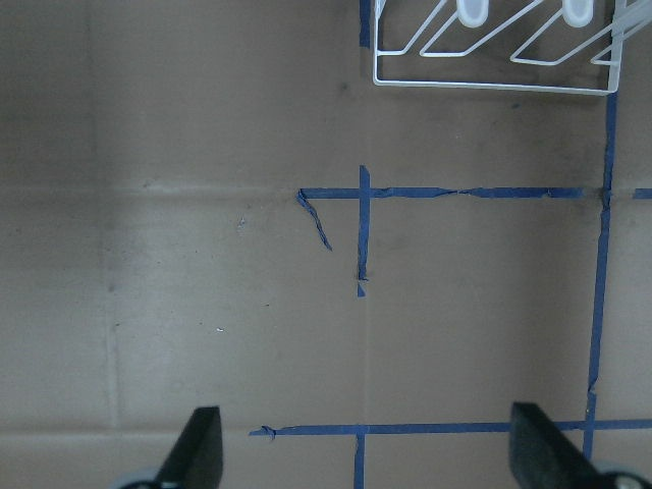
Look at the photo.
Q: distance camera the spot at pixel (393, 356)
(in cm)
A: 47.8 cm
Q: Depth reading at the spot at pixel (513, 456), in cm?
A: 14.3 cm
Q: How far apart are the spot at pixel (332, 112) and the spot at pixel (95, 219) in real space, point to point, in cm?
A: 24.8 cm
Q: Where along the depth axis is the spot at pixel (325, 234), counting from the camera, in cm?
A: 46.1 cm
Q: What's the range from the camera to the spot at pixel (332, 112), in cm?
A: 44.8 cm
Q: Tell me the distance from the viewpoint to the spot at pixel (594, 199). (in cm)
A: 46.6 cm
